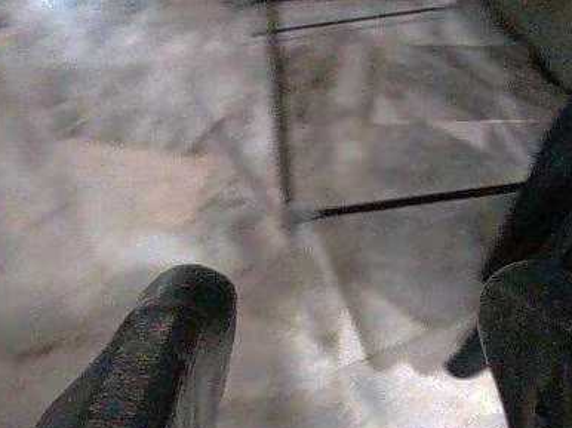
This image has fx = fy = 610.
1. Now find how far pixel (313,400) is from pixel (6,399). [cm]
about 43.4 cm
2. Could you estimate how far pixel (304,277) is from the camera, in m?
about 0.964 m
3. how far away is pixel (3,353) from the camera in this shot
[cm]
about 89.2 cm
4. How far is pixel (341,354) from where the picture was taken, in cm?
about 87.6 cm
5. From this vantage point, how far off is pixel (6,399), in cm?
about 85.8 cm
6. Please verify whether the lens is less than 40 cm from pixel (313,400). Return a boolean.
false
